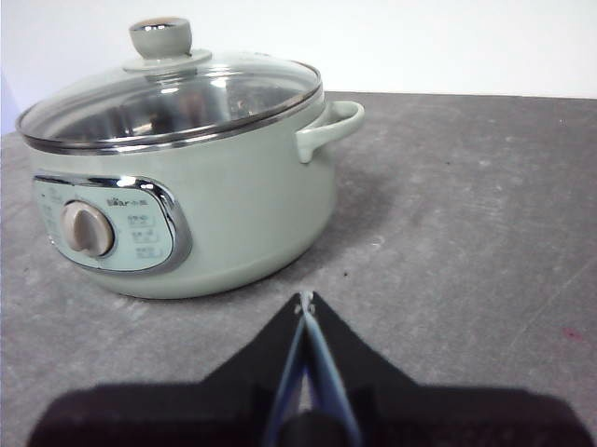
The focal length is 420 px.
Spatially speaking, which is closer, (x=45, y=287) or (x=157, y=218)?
(x=157, y=218)

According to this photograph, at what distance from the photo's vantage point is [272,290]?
33.8 cm

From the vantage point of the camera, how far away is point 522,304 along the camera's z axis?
29.6cm

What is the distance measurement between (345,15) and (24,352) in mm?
701

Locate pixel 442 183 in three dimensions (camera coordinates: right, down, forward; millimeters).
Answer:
(150, -42, 462)

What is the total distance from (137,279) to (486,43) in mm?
647

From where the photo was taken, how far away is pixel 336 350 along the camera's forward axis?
0.092 meters

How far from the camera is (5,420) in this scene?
10.15 inches

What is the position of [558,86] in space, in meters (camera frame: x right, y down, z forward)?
(0.395, -0.213, 0.661)

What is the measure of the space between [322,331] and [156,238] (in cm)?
20.1

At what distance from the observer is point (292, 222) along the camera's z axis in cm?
31.8

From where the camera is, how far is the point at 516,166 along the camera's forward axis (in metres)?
0.478

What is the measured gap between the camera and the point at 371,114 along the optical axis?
27.08 inches

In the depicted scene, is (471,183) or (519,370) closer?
(519,370)

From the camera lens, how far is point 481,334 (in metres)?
0.277

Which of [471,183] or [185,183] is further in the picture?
[471,183]

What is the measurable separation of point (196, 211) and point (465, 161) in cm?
35.2

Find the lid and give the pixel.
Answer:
(187, 103)
